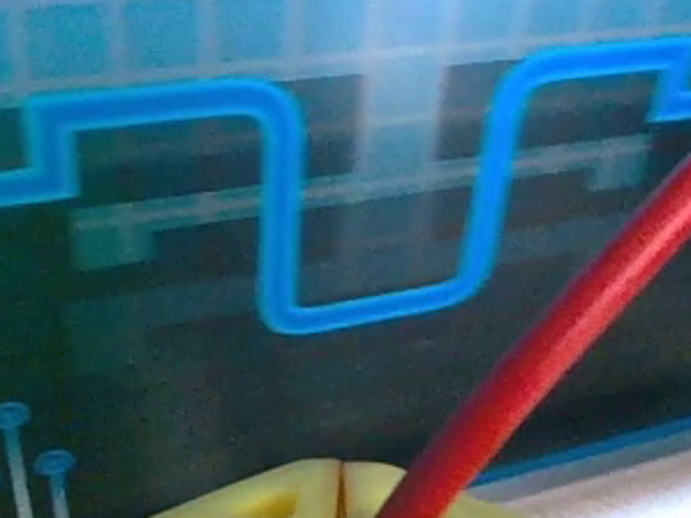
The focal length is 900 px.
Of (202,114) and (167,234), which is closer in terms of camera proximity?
(202,114)

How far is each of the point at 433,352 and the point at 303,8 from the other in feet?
0.771

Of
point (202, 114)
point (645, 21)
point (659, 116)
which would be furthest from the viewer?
point (659, 116)

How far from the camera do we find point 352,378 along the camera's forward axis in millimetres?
519

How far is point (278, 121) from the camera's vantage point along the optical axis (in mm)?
401

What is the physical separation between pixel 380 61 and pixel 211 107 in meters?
0.079

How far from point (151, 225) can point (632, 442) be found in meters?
0.402

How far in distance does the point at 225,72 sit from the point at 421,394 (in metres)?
0.253

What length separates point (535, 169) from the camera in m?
0.475

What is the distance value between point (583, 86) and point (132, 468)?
313 millimetres

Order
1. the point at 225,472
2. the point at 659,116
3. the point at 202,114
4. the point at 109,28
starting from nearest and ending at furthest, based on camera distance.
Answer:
the point at 109,28
the point at 202,114
the point at 659,116
the point at 225,472

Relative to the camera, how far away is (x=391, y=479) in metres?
0.087

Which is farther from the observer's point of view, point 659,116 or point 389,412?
point 389,412

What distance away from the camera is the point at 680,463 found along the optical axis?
0.635 m

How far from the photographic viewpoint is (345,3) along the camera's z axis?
0.379 metres

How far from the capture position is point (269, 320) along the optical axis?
47.0 centimetres

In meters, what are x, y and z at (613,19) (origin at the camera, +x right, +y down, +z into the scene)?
(0.132, -0.118, 0.436)

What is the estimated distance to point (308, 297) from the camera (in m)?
0.470

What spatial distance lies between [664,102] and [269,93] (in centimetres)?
22.4

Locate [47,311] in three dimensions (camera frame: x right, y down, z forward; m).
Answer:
(-0.138, 0.024, 0.416)

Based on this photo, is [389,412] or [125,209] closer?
[125,209]

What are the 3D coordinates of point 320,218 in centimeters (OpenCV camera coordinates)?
(-1.3, -2.0, 44.3)

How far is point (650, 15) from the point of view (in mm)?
442
